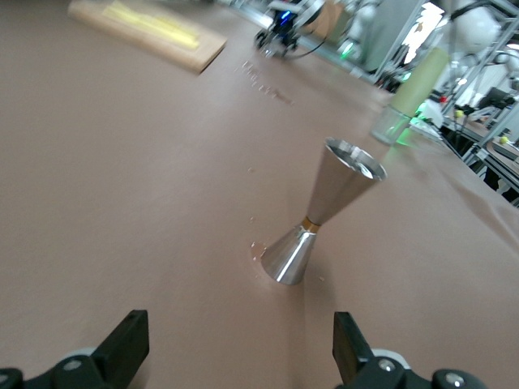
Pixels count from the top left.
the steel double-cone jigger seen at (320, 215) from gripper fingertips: 10.3 centimetres
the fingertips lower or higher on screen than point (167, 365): higher
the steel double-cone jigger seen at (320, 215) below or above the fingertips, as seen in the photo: above
